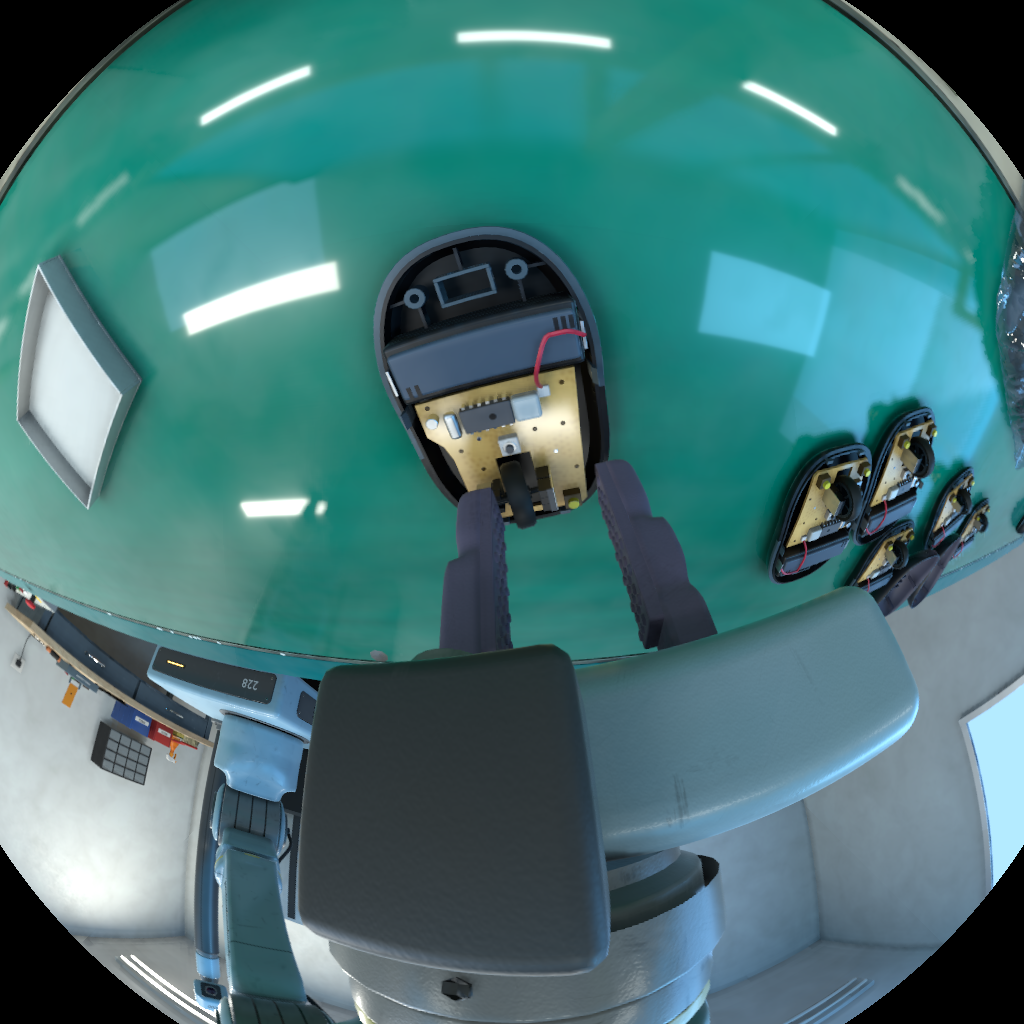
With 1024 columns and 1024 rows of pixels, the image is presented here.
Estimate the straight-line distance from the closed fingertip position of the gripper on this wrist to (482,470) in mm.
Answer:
14

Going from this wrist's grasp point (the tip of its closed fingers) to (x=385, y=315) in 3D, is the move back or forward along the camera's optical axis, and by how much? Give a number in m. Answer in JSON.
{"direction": "back", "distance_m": 0.033}

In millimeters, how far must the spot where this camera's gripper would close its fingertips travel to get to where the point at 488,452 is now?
17

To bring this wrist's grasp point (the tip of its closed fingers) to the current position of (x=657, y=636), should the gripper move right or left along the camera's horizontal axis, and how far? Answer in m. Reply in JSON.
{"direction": "right", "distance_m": 0.037}

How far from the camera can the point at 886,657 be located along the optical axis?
35 millimetres

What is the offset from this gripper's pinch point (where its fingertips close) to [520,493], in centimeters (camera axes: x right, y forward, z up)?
(0.7, -0.7, 0.3)

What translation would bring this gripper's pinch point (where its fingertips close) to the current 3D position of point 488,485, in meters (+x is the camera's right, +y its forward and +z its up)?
(-0.004, 0.008, 0.007)

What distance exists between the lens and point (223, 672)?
394 mm

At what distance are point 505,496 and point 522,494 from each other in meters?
0.012

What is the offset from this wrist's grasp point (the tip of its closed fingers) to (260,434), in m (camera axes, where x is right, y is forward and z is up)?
(-0.095, 0.001, 0.028)

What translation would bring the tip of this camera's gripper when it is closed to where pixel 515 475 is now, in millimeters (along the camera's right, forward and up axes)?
(5, -5, 9)

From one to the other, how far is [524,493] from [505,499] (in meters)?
0.012

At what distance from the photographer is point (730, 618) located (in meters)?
0.236

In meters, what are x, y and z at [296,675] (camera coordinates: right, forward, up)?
(-0.214, 0.298, -0.163)

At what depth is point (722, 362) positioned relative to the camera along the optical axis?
10.6 cm

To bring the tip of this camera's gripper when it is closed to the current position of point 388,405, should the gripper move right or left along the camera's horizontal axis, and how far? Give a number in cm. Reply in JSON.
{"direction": "left", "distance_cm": 3.8}

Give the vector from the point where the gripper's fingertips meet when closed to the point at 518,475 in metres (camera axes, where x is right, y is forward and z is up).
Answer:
(0.006, -0.005, 0.009)

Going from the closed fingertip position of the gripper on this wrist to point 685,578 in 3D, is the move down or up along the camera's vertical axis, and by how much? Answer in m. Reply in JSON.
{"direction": "down", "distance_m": 0.017}

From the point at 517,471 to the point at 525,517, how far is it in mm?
15

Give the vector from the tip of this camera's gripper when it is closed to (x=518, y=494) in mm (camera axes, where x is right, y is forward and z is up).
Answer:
(6, -7, 3)
